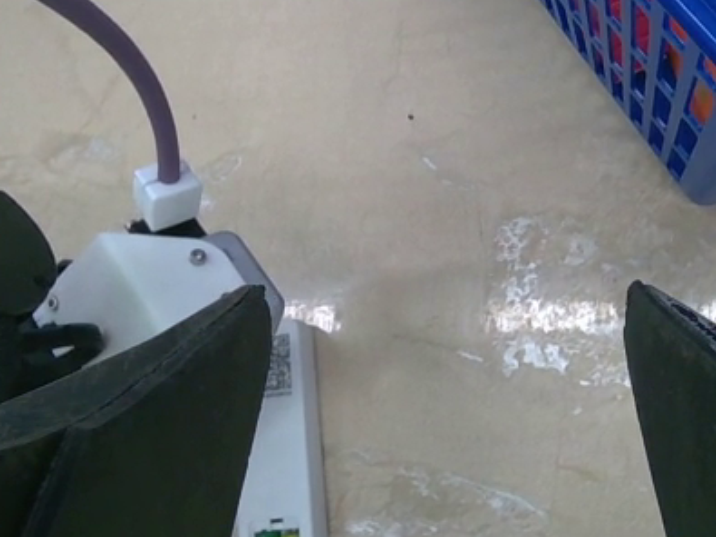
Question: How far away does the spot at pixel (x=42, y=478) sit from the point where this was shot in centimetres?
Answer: 7

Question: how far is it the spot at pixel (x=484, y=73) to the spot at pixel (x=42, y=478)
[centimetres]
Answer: 33

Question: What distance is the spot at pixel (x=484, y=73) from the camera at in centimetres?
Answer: 36

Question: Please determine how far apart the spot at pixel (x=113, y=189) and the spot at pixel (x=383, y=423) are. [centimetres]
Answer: 20

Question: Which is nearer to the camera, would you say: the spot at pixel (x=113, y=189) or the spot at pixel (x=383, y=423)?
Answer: spot at pixel (x=383, y=423)

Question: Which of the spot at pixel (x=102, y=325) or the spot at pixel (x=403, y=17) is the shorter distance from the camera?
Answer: spot at pixel (x=102, y=325)

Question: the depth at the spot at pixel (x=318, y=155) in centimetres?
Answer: 38

